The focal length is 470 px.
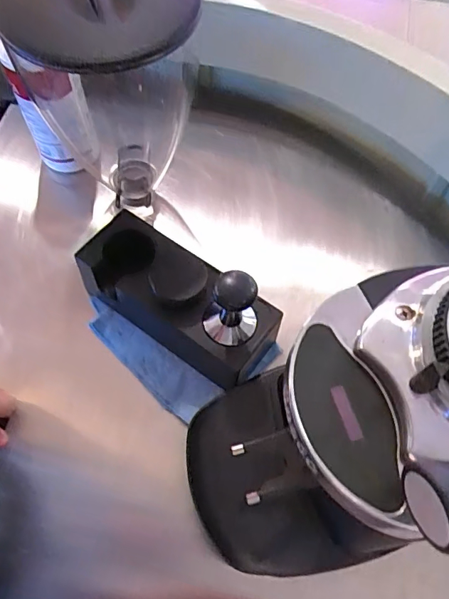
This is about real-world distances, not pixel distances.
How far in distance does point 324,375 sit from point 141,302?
27.7cm

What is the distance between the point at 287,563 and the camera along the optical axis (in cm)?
42.8

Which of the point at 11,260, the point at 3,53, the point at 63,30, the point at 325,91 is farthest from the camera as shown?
the point at 325,91

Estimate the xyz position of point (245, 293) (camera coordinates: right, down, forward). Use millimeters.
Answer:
(21, -5, 468)

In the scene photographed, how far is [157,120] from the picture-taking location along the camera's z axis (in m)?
0.646

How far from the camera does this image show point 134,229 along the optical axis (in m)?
0.565

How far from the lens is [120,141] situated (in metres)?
0.695

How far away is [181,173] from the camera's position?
72.6 centimetres

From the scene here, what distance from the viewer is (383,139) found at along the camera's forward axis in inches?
29.16

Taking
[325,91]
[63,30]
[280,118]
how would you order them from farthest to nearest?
1. [280,118]
2. [325,91]
3. [63,30]

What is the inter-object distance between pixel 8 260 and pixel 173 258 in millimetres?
275

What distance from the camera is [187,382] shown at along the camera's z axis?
22.10 inches

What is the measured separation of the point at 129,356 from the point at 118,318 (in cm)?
5.6

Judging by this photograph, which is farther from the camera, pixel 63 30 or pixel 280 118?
pixel 280 118

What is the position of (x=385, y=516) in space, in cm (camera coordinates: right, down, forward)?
(9.4, 12.6, 26.8)

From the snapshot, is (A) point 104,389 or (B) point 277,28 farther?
(B) point 277,28

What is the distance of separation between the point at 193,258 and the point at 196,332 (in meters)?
0.090

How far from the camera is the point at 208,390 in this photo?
1.828ft

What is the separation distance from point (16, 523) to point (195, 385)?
27.4cm

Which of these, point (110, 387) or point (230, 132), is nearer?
point (110, 387)

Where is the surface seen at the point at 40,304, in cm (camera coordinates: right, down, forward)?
(-25.1, 0.8, 63.1)

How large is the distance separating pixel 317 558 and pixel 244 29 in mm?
690

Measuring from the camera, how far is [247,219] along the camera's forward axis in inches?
28.94
